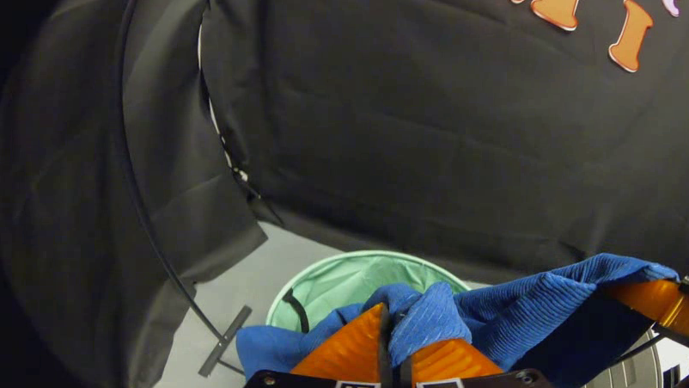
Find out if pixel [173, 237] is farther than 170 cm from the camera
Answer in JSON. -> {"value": false}
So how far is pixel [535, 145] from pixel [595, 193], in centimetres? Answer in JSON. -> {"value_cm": 30.7}
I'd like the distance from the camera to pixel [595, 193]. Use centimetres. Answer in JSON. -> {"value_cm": 59.5}
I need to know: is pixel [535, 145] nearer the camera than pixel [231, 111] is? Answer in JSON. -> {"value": true}
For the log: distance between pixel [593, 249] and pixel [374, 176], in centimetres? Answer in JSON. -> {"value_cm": 90.7}
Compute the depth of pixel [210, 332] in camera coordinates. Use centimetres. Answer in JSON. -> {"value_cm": 65.5}
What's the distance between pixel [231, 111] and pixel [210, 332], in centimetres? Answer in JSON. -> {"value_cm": 76.1}
